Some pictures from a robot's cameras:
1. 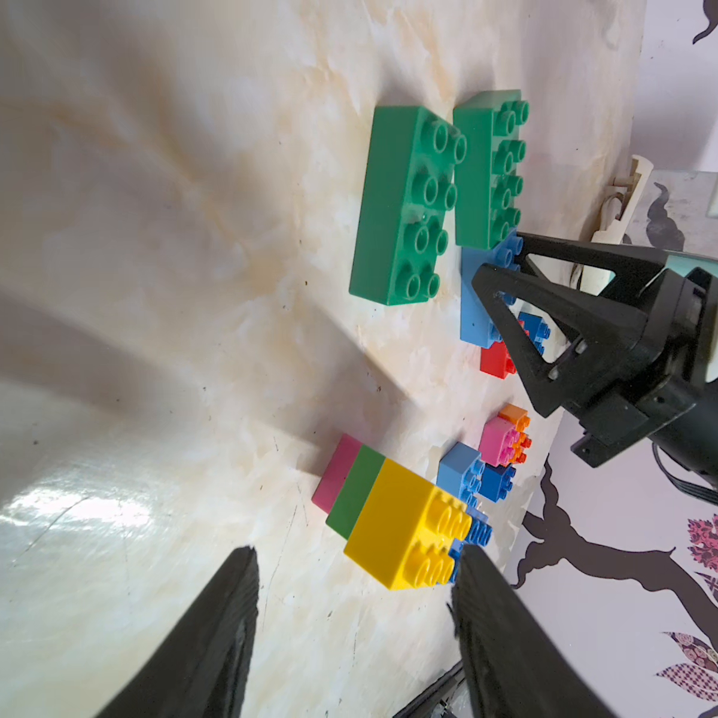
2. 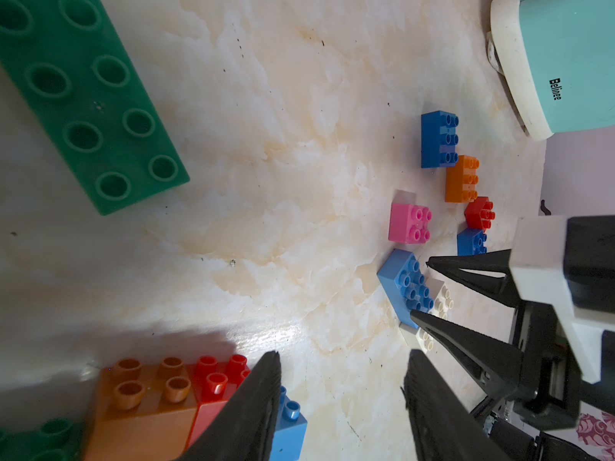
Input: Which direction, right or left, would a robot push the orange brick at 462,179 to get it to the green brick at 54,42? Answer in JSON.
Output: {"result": "left"}
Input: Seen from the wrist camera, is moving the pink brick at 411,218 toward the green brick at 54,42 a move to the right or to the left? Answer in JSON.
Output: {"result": "left"}
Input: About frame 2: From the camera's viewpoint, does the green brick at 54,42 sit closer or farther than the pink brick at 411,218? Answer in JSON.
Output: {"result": "closer"}
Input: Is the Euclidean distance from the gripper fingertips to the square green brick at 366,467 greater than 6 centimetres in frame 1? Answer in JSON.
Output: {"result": false}
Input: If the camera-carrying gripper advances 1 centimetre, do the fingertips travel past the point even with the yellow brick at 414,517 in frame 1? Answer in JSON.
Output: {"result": false}
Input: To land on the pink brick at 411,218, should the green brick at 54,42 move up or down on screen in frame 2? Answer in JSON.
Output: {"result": "down"}
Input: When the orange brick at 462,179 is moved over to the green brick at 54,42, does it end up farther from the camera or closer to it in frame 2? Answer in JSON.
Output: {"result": "closer"}
